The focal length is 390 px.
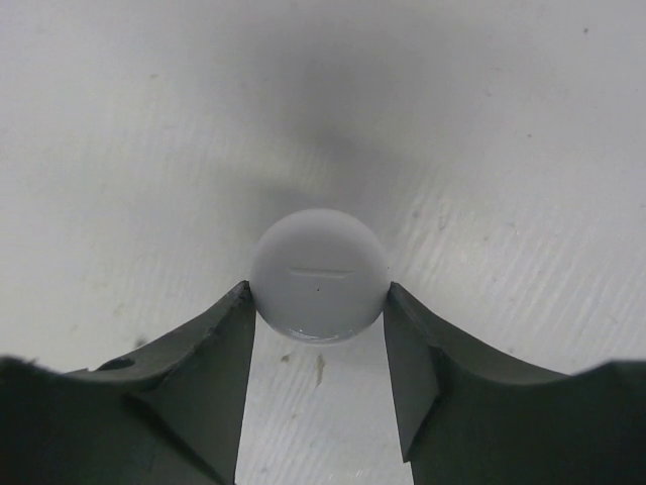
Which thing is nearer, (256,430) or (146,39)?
(146,39)

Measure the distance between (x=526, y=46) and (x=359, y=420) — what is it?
17.4cm

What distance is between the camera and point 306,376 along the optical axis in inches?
7.09

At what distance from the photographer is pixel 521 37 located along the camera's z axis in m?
0.150

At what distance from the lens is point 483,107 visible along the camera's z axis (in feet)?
0.508

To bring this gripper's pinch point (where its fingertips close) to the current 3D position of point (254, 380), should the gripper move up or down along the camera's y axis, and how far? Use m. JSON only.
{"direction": "down", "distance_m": 0.045}

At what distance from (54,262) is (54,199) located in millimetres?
28

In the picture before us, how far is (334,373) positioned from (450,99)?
0.417 feet

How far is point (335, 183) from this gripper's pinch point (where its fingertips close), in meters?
0.045

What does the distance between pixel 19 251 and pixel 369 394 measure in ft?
0.556

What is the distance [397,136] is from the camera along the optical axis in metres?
0.158

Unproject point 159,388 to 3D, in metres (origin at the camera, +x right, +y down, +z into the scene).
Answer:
(-0.026, 0.022, 0.061)

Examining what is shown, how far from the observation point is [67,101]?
159 millimetres

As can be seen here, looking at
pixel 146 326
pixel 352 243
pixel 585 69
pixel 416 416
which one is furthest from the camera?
pixel 146 326

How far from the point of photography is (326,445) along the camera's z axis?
7.36 inches

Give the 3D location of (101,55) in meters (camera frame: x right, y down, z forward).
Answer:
(-0.089, -0.076, 0.155)

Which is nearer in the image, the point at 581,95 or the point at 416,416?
the point at 416,416

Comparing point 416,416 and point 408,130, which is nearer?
point 416,416

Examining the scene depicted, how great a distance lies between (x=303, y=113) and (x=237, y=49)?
0.035 m

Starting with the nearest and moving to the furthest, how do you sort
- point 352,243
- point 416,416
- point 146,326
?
point 416,416 → point 352,243 → point 146,326

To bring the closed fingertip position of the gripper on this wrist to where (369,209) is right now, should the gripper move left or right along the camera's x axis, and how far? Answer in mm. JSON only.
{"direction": "right", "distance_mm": 20}

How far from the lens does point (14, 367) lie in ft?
0.122

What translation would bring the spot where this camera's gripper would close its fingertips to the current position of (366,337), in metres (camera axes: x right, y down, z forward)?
(0.020, 0.024, 0.026)

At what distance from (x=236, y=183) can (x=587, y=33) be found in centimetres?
14.9

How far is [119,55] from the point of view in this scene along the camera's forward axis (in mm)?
155

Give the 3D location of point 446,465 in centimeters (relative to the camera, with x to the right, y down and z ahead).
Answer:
(2.4, 4.4, 7.7)

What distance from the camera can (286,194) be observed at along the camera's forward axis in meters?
0.164
